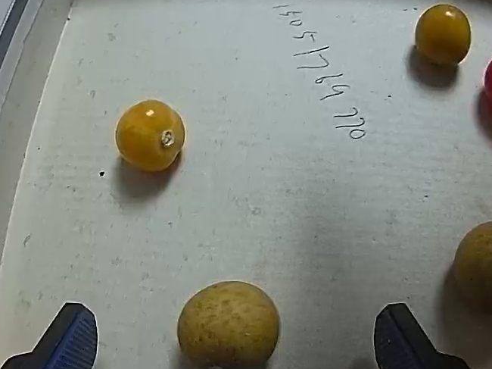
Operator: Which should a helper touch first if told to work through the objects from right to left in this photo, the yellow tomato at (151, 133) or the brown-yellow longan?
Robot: the brown-yellow longan
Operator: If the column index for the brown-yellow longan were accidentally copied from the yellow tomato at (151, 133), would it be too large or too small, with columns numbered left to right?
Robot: too small
